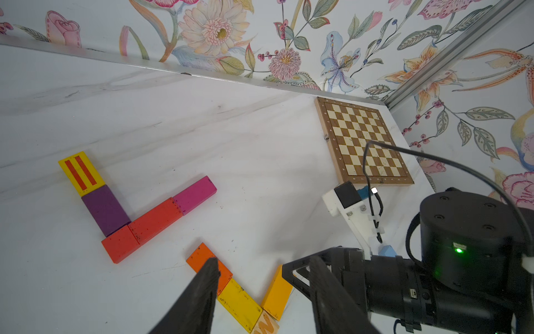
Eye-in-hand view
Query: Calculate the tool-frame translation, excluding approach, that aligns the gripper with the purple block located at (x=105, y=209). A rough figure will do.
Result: 20 cm left, 7 cm down
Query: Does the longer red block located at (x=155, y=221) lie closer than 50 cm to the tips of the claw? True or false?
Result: true
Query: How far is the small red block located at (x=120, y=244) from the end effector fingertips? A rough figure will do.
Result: approx. 23 cm
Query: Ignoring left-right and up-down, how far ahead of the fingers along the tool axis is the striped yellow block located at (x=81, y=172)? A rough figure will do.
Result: approx. 15 cm
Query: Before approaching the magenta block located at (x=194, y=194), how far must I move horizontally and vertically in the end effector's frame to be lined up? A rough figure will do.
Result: 11 cm left, 8 cm down
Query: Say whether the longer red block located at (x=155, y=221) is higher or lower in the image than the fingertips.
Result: higher
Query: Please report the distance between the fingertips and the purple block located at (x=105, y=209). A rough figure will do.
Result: approx. 25 cm
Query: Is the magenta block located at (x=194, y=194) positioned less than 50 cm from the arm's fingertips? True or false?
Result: true
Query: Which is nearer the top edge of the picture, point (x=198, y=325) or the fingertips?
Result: the fingertips
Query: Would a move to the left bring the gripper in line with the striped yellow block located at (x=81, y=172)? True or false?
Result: true
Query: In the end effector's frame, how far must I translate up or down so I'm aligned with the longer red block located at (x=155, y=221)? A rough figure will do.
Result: 9 cm down
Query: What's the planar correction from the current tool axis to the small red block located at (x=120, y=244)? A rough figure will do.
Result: 18 cm left, 10 cm down
